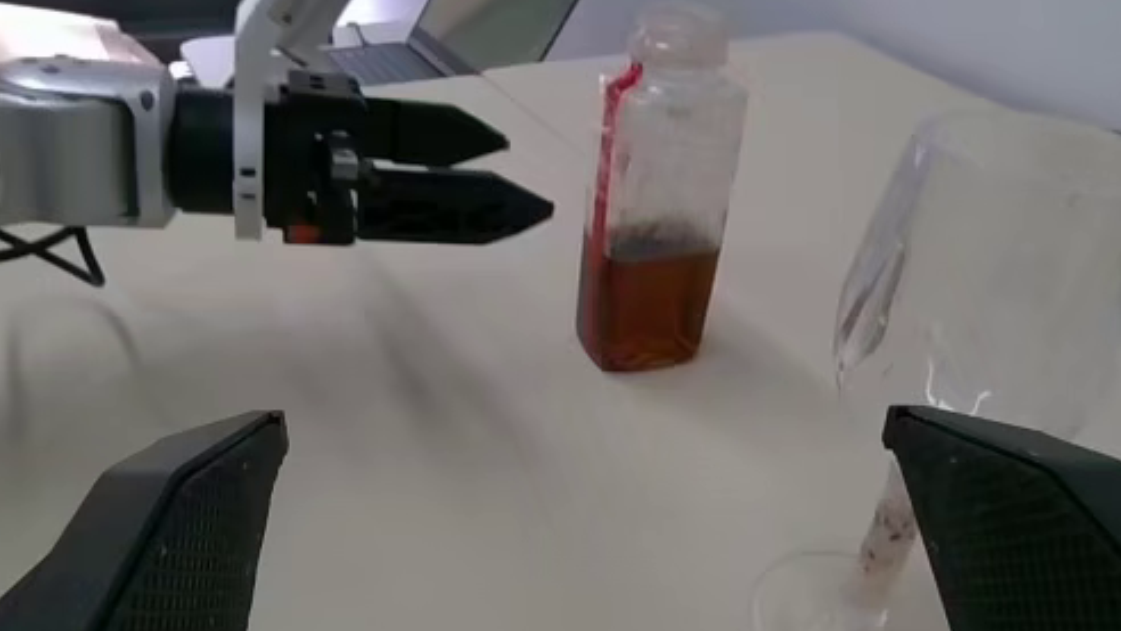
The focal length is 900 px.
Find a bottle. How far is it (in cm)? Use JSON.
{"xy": [675, 112], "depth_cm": 33.5}
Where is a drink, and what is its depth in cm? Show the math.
Location: (643, 285)
Opposite edges: (579, 294), (708, 307)
Size in pixels = sqrt((708 - 579)**2 + (307 - 294)**2) = 130 px
Actual size ~ 5.7 cm
Depth = focal length * actual size / size in pixels = 900 * 5.7 / 130 = 39.5 cm
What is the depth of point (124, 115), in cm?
31.0
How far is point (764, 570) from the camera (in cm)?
31.4
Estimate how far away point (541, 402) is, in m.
0.386
